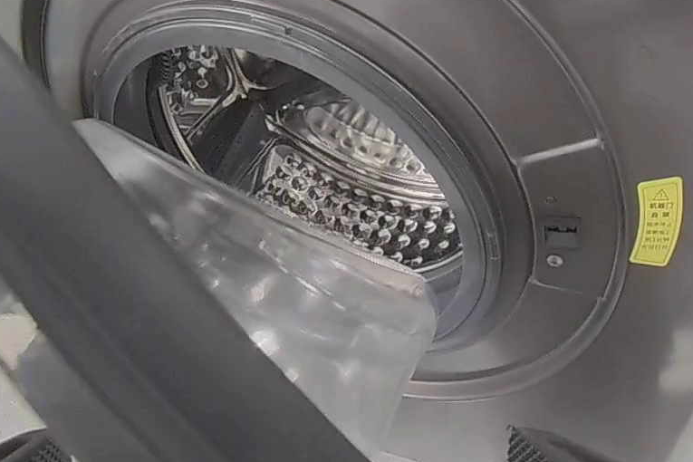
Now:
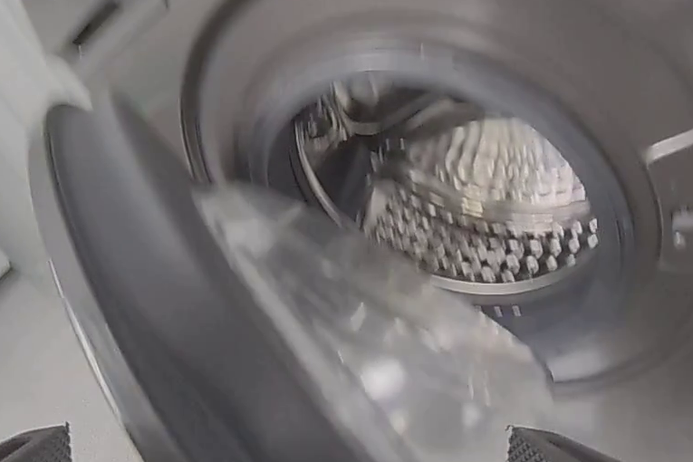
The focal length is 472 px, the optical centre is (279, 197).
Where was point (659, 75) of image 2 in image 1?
[539, 70]
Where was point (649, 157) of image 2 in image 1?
[523, 164]
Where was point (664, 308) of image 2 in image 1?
[536, 324]
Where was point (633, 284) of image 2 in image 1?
[502, 296]
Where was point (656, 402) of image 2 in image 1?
[528, 409]
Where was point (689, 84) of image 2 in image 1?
[577, 85]
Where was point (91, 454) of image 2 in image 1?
out of view
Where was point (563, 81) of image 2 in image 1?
[419, 64]
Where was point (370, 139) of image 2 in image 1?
[268, 95]
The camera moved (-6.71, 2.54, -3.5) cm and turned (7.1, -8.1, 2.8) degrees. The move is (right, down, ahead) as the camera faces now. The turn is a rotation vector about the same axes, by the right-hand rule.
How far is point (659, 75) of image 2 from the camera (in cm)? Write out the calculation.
Match in image 1: (539, 70)
Lens distortion: too large to triangulate
Depth ≈ 19.3 cm
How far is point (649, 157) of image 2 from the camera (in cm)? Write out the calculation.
Match in image 1: (523, 164)
Lens distortion: too large to triangulate
Depth ≈ 22.5 cm
